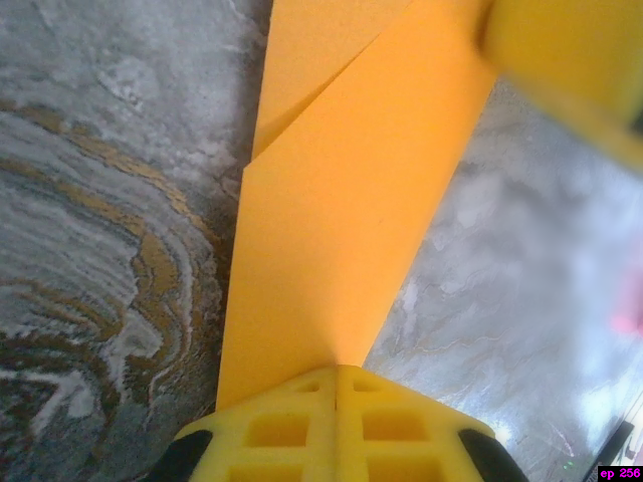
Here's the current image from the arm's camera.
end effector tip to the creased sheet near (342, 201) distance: 4.6 cm.
